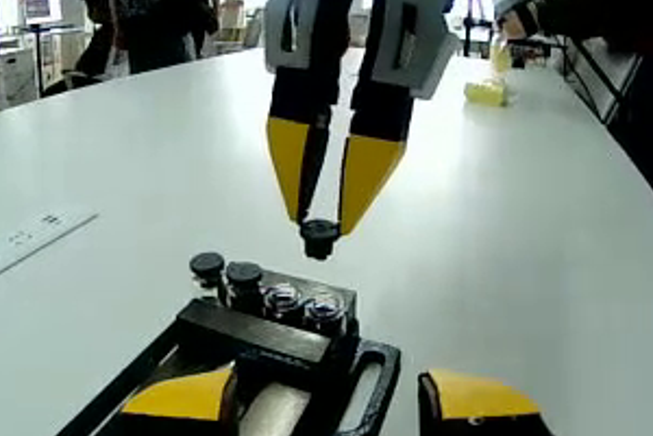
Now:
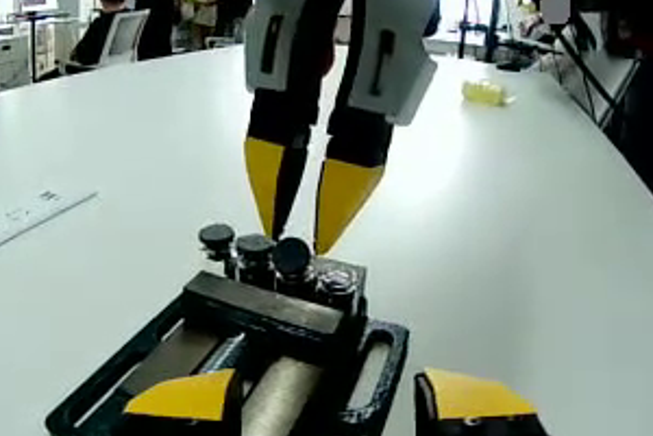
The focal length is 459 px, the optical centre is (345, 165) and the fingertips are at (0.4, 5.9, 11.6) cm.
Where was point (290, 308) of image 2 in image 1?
[278, 336]
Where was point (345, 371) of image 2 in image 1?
[333, 397]
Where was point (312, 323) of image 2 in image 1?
[299, 351]
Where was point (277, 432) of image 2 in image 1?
out of view
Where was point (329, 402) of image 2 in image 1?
[318, 427]
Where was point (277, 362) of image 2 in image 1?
[266, 389]
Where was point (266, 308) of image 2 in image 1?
[255, 336]
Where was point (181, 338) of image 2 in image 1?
[176, 366]
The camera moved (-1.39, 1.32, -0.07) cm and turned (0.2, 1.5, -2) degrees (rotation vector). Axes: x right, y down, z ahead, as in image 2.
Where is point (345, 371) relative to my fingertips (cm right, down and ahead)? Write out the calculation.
In image 1: (333, 397)
Lens distortion: large, but it mostly cancels out here
Without the rotation = (333, 397) rotated by (-0.2, -1.5, 2) degrees = (313, 399)
Parallax in x = 313 − 345 = -32 px
Pixels from centre = 313 − 345 = -32 px
Depth = (focal length × move right − pixels from centre × move ahead) / parallax = (459 × (-1.39) − (-32) × (-0.07)) / (-32) = (-638.01 − 2.24) / (-32) = -640.25 / (-32) = 20.0 cm
Right of the camera ≈ 0.0 cm
Down from the camera ≈ 9.6 cm
Offset = (right, down, depth) − fingertips = (0.0, 9.6, 20.0) − (0.4, 5.9, 11.6) = (-0.4, 3.7, 8.4) cm
Between the fingers? no
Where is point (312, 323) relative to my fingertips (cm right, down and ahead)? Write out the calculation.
In image 1: (299, 351)
Lens distortion: small
Without the rotation = (299, 351) rotated by (-0.2, -1.5, 2) degrees = (280, 352)
Parallax in x = 280 − 312 = -32 px
Pixels from centre = 280 − 345 = -65 px
Depth = (focal length × move right − pixels from centre × move ahead) / parallax = (459 × (-1.39) − (-65) × (-0.07)) / (-32) = (-638.01 − 4.55) / (-32) = -642.56 / (-32) = 20.1 cm
Right of the camera ≈ -1.5 cm
Down from the camera ≈ 7.2 cm
Offset = (right, down, depth) − fingertips = (-1.5, 7.2, 20.1) − (0.4, 5.9, 11.6) = (-1.9, 1.3, 8.5) cm
Between the fingers? no
